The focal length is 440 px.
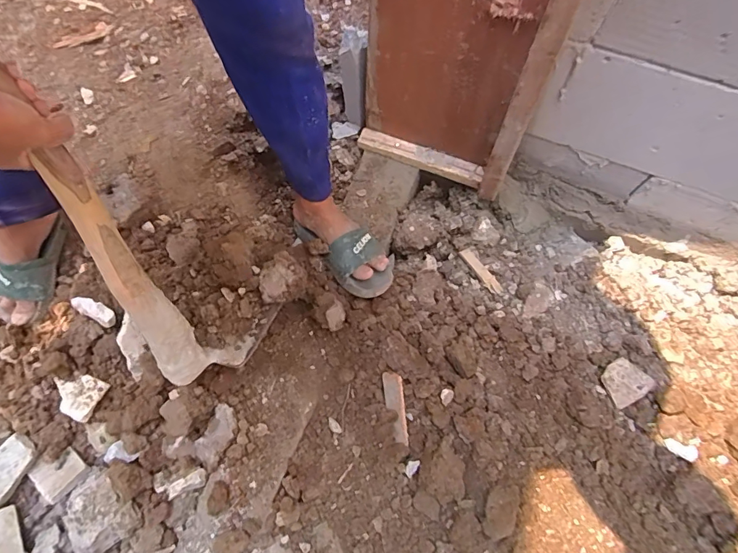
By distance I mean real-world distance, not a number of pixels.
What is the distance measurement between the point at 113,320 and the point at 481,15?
2.555 feet

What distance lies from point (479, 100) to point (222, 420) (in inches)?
28.53

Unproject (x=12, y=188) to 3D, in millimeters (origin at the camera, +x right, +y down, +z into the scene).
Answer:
(-545, -134, 678)

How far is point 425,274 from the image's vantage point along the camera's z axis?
0.908 m

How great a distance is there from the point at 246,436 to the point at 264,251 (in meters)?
0.322

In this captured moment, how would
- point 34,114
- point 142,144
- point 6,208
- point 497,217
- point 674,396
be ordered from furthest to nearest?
point 497,217 → point 142,144 → point 674,396 → point 6,208 → point 34,114

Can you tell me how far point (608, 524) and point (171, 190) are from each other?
959 millimetres

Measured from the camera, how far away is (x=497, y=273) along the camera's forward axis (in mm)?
929

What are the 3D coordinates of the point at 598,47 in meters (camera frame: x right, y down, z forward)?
(0.341, -0.341, 0.660)

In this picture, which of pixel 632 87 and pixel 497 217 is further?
pixel 497 217

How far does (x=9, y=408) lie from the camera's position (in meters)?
0.783

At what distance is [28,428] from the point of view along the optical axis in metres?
0.774

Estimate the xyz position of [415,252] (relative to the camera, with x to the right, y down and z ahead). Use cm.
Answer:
(10.2, -5.3, 97.0)

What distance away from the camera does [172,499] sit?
752 millimetres

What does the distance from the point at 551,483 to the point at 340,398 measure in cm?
37.7

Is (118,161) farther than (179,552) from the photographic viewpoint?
Yes

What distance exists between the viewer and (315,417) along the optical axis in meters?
0.813

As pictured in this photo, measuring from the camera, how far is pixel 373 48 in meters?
0.800

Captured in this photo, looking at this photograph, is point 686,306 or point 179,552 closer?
point 179,552

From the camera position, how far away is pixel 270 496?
29.40 inches

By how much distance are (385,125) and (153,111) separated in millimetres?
480

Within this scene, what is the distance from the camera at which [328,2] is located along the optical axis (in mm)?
976

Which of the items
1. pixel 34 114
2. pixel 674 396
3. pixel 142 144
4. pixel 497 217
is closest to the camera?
pixel 34 114
